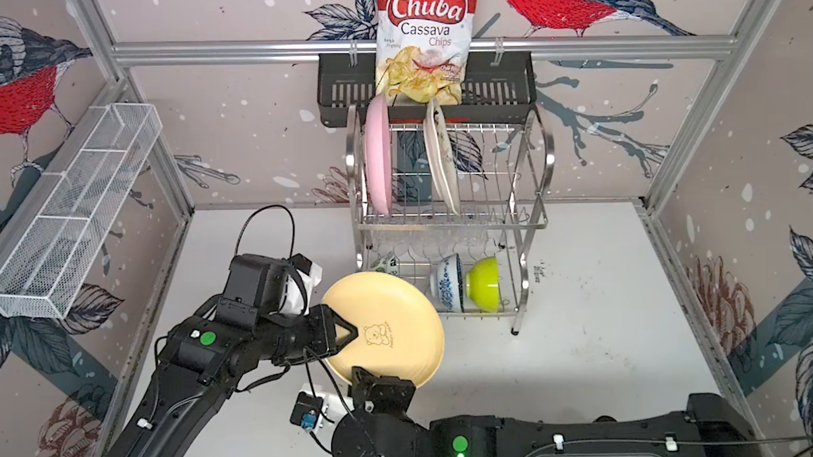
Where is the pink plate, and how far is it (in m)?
(377, 136), 0.713 m
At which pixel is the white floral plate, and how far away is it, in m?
(438, 129), 0.863 m
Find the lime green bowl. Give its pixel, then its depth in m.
(483, 283), 0.941 m
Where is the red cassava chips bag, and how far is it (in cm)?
(424, 18), 84.1 cm
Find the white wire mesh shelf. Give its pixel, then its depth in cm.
(67, 216), 78.4 cm
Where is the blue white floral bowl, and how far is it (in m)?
(451, 286), 0.912 m
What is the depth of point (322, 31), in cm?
95.6
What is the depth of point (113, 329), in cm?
97.2
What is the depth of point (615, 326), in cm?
100.7
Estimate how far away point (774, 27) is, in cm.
89.8
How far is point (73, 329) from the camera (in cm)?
86.7
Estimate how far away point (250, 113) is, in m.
1.087
